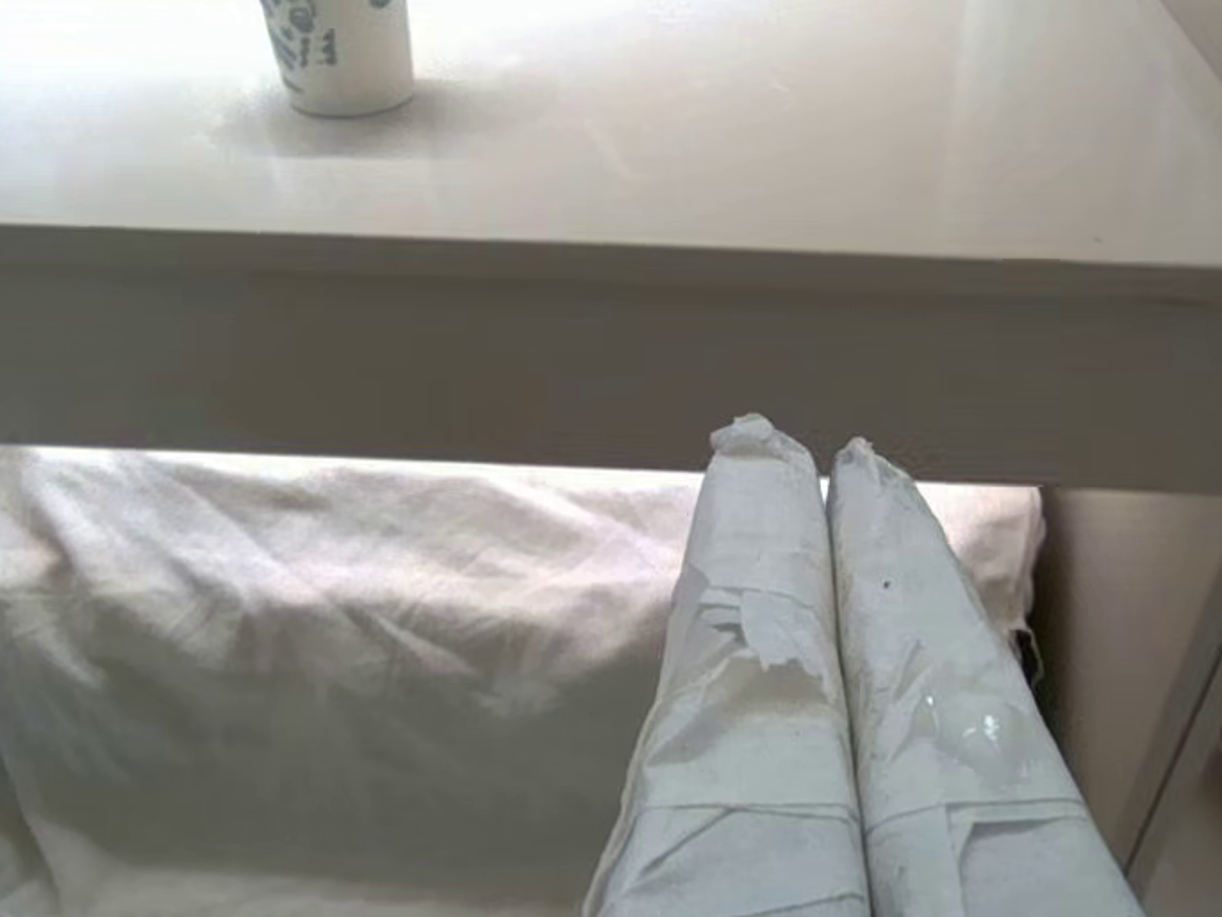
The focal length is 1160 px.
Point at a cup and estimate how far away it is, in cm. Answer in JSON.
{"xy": [355, 47], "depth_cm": 46.1}
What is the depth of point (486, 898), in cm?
75.3
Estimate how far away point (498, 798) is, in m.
0.738
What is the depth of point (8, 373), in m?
0.456
